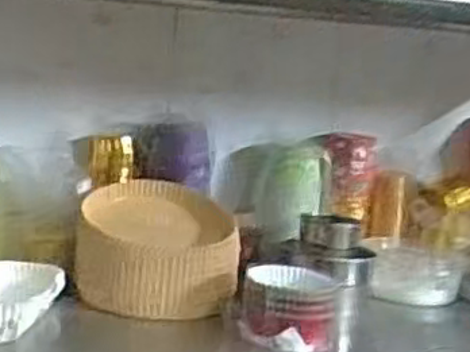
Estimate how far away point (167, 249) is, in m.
0.762
